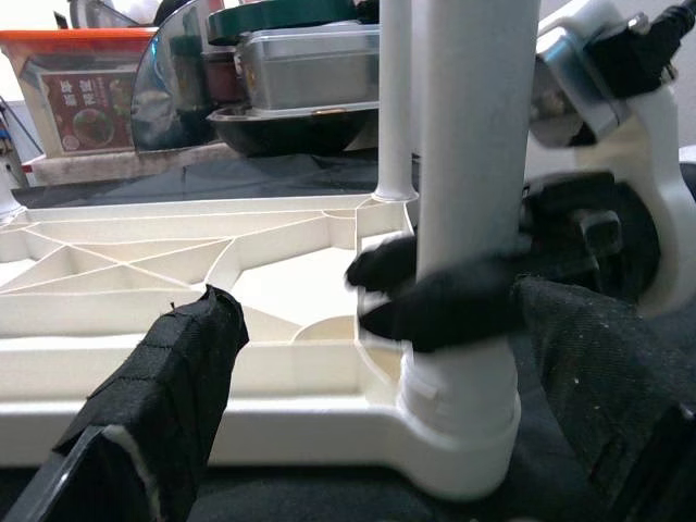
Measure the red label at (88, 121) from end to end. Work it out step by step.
True size ≈ 16.3 cm
Opposite edges: (88, 73), (89, 150)
Size in pixels = √((89 − 88)² + (150 − 73)²) = 77 px
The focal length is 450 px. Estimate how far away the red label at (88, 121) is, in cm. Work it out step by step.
Distance from the camera = focal length × true size ÷ size in pixels = 450 × 16.3 ÷ 77 = 95.3 cm
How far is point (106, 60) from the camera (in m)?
0.96
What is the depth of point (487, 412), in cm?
15.8
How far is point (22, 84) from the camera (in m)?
0.94
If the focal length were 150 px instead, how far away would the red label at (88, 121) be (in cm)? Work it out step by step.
Distance from the camera = focal length × true size ÷ size in pixels = 150 × 16.3 ÷ 77 = 31.8 cm
